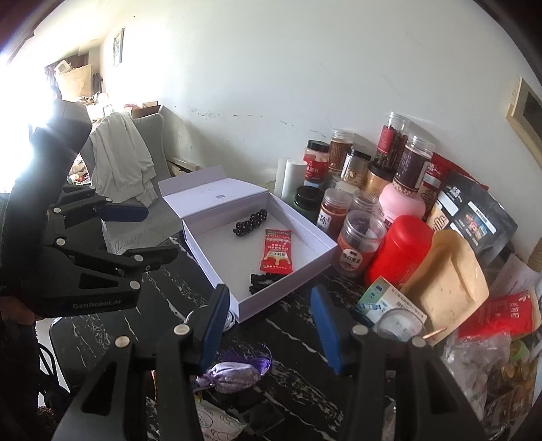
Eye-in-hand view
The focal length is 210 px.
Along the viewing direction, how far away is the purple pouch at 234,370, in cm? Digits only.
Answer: 19.9
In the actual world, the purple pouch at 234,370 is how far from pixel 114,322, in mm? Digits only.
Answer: 241
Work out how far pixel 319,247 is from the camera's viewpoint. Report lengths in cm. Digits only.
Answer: 43.2
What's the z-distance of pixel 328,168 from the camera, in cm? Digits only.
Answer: 52.4
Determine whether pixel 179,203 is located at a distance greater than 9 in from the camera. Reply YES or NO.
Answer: YES
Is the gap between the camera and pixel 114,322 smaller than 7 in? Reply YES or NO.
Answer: NO
